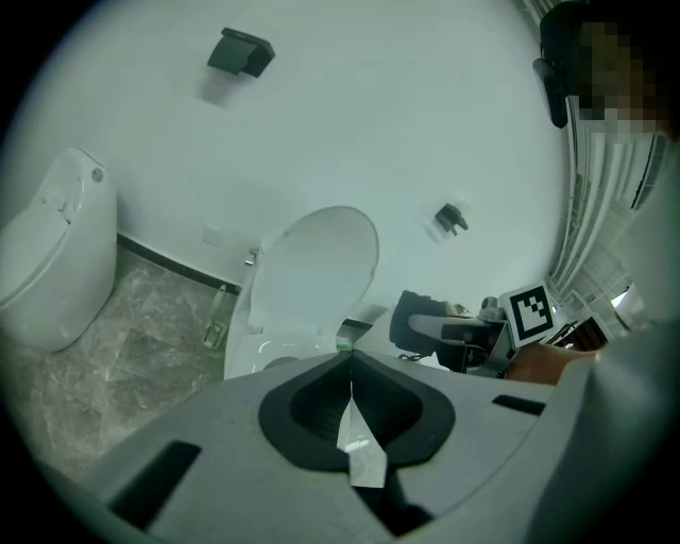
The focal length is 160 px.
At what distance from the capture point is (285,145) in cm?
46.4

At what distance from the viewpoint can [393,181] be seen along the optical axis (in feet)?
2.056

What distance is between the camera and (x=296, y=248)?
395 millimetres

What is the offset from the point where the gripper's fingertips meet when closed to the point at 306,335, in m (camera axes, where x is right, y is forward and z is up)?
(-0.142, 0.410, -0.162)

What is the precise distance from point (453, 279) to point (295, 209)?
4.158ft

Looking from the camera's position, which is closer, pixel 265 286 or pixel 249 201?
pixel 265 286

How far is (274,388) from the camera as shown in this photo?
61 mm

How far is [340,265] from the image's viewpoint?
47.0 cm

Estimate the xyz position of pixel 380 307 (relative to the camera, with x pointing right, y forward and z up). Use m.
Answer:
(0.275, 1.232, -0.278)

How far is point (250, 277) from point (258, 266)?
0.188 feet

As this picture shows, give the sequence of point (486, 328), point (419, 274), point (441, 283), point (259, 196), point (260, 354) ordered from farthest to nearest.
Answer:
1. point (441, 283)
2. point (419, 274)
3. point (259, 196)
4. point (260, 354)
5. point (486, 328)

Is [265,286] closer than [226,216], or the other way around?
[265,286]

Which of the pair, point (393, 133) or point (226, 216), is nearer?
point (393, 133)

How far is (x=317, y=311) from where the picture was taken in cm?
53.6

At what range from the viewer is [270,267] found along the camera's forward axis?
394mm

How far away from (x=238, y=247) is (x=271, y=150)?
17.88 inches

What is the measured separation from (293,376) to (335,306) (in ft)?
1.564

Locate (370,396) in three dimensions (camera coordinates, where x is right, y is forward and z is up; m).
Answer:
(0.014, 0.081, -0.074)

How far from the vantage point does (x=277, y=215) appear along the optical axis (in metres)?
0.630

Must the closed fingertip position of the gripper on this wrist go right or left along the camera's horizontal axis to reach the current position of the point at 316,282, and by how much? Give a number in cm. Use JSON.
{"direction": "left", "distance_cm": 9.7}

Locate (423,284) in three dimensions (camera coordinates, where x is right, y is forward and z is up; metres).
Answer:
(0.582, 1.139, -0.090)

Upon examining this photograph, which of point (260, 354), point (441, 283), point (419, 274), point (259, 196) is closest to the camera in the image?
point (260, 354)

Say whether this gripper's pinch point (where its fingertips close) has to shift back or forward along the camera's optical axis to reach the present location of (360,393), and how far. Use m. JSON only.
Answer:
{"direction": "back", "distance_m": 0.021}

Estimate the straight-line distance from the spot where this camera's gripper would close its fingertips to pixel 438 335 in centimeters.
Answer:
13.6

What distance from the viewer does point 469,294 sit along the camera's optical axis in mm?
1421

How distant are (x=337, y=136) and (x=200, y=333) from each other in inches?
40.83

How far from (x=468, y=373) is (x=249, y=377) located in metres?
0.239
